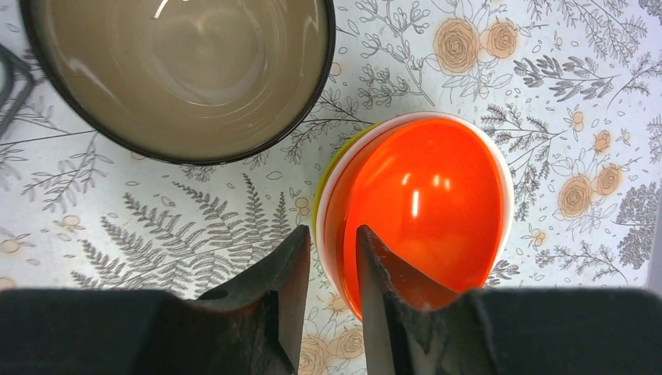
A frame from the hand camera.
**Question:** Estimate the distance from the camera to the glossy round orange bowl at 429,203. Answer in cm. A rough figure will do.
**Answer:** 19 cm.

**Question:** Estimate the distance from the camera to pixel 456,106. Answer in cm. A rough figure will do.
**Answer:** 26 cm.

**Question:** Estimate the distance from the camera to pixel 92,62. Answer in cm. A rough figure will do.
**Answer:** 14 cm.

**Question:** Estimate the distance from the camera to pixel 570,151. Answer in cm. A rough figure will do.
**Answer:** 30 cm.

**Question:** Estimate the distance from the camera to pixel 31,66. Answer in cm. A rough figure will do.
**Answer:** 18 cm.

